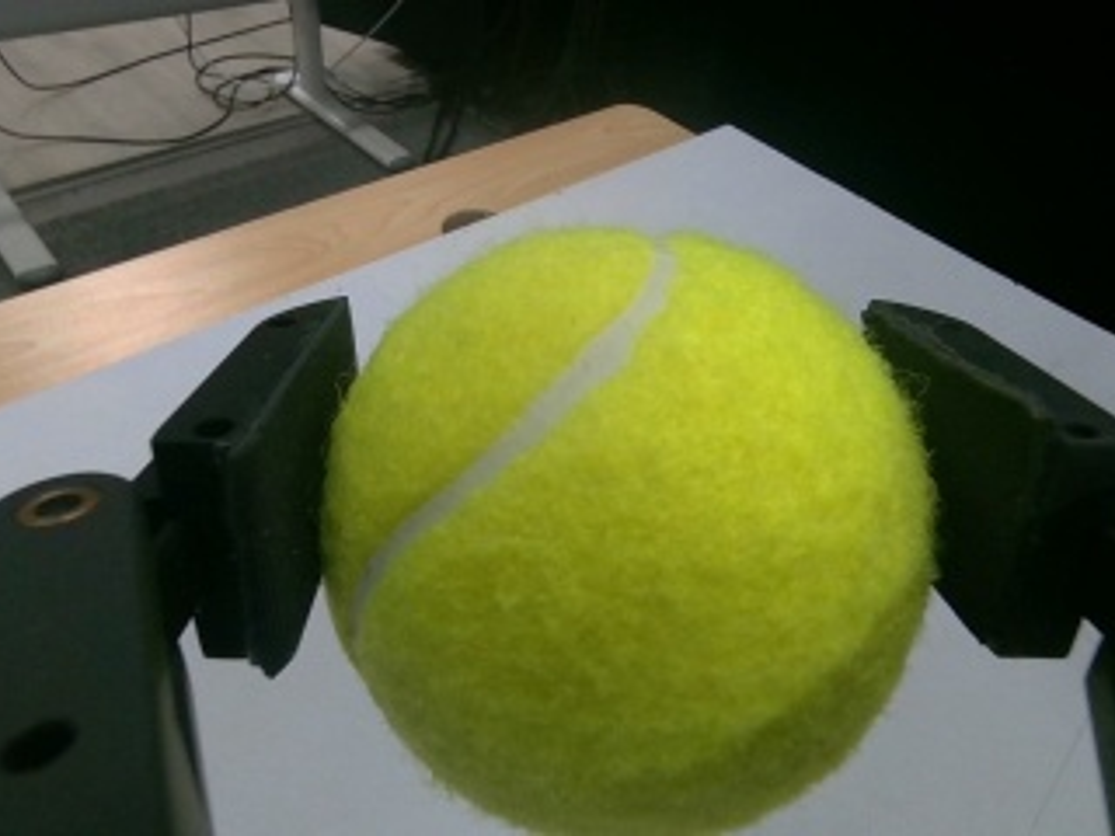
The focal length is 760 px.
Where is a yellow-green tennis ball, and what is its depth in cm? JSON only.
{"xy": [625, 513], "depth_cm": 6.9}
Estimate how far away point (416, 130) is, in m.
1.963
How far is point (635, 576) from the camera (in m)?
0.068
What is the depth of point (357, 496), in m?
0.082
